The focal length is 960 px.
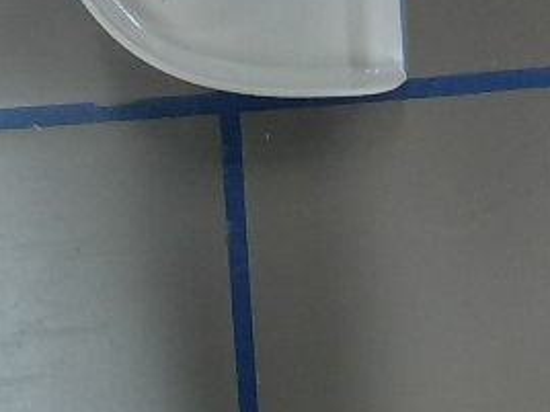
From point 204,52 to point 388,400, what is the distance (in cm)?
20.1

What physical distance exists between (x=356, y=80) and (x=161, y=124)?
0.093 m

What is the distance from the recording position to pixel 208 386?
48.1cm

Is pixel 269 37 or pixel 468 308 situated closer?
pixel 269 37

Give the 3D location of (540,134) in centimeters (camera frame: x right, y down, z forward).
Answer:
(13.1, -3.5, 48.8)

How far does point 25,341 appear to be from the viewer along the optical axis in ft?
1.515

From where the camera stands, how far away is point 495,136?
484 mm

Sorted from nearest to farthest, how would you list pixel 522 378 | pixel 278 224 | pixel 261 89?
pixel 261 89 → pixel 278 224 → pixel 522 378

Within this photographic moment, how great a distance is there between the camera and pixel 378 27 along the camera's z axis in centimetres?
45.7

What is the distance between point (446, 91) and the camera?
47.6 centimetres

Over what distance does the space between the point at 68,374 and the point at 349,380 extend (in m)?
0.143

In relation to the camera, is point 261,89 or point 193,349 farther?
point 193,349

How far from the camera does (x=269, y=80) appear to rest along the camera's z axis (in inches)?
17.43

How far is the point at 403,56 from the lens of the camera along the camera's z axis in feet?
1.515

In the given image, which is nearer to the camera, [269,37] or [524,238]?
[269,37]

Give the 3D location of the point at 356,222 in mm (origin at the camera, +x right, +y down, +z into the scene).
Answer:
(40, 8, 479)

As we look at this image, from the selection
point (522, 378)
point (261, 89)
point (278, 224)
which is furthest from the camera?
point (522, 378)

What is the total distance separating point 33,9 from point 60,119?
0.168ft

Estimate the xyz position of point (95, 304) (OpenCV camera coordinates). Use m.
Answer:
(-0.088, 0.048, 0.465)

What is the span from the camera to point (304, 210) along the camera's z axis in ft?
1.555

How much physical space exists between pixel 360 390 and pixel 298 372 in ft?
0.112

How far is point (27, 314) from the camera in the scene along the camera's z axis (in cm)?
46.0

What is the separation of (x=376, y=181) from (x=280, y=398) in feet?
0.396
